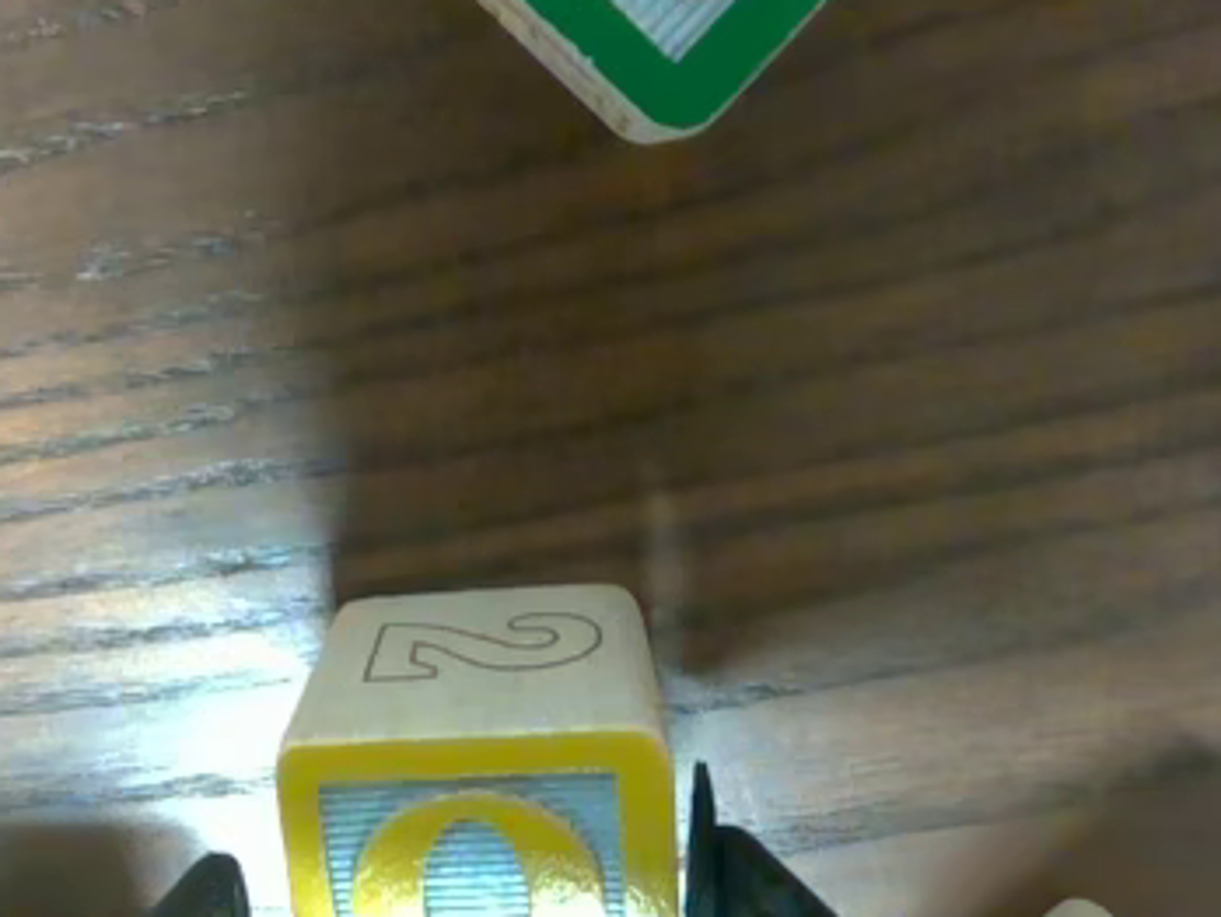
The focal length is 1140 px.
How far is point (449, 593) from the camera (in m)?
0.11
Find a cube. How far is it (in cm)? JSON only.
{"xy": [477, 778], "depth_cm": 8.4}
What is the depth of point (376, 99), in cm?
9.9
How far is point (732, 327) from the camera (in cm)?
10.3
